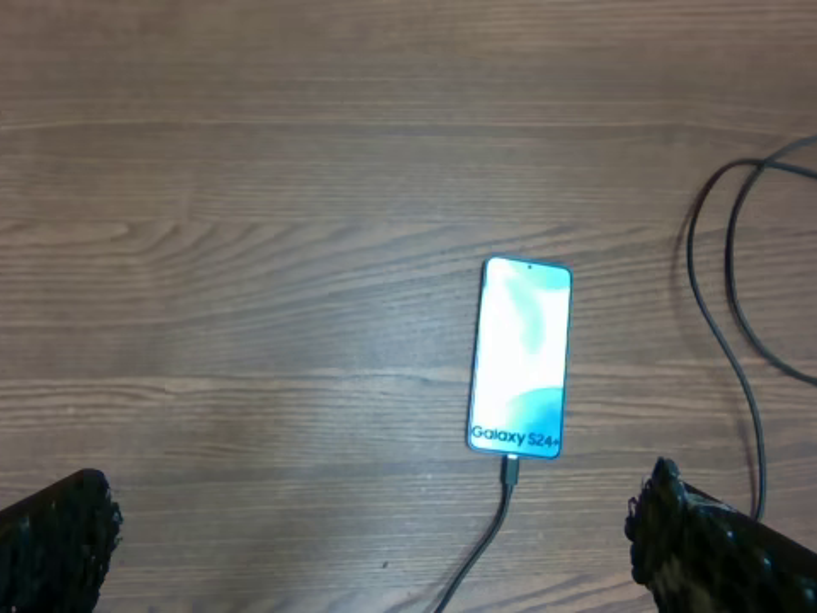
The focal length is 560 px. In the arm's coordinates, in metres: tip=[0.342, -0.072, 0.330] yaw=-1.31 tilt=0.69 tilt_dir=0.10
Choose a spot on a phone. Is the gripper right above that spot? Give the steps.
Phone: pixel (523, 356)
Going straight down, the gripper lands at: (324, 446)
Offset right in the picture ≈ 0.157 m
Offset up in the picture ≈ 0.072 m
Picture right, in the arm's axes = (cos(yaw), sin(yaw)) = (cos(-1.31), sin(-1.31)) = (0.258, -0.966)
Picture up, in the arm's axes = (-sin(yaw), cos(yaw)) = (0.966, 0.258)
Move = offset right * picture right + offset up * picture up = 0.157 * (0.258, -0.966) + 0.072 * (0.966, 0.258) = (0.110, -0.133) m
Target = tip + move = (0.342, -0.072) + (0.110, -0.133) = (0.452, -0.205) m
Distance to move = sqrt(0.110^2 + (-0.133)^2) = 0.173 m
Lined up (within 0.02 m)? 0.173 >= 0.02, so no
